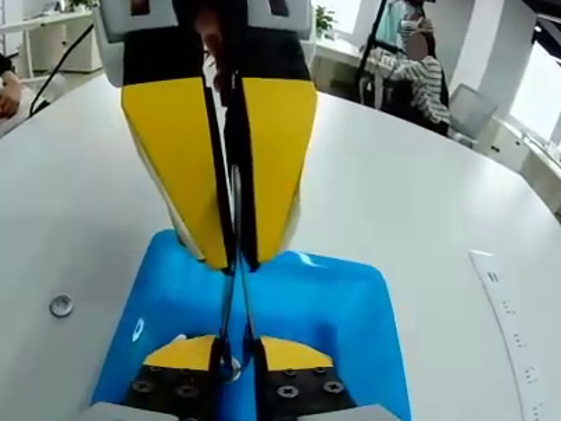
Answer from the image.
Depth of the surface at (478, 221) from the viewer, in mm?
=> 360 mm.
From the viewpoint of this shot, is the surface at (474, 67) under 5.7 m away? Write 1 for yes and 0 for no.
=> 1
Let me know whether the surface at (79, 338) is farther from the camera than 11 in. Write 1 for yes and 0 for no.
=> 0
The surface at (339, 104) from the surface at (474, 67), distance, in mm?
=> 3691 mm.
